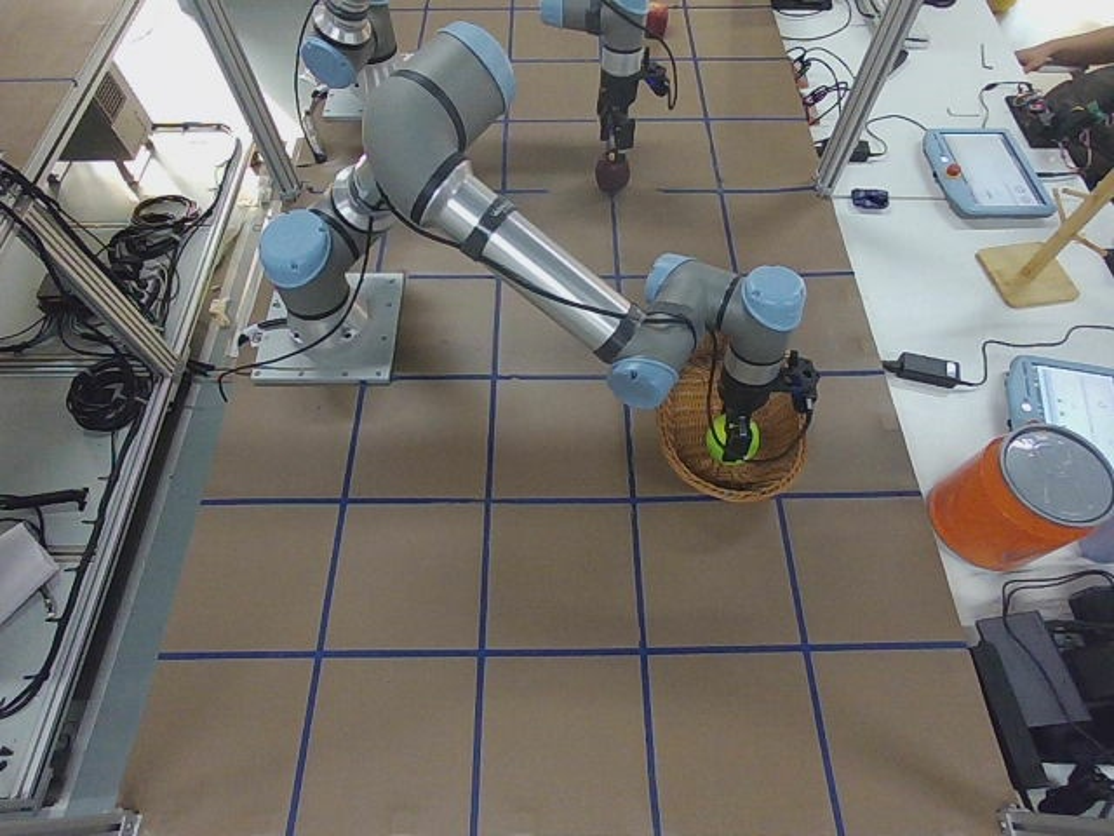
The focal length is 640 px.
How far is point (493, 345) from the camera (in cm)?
122.0
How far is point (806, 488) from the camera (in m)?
1.066
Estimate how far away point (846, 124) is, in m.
1.262
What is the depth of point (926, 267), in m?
1.404
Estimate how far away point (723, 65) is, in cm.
165.6
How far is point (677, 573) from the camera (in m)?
1.002
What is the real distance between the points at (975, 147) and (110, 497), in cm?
243.3
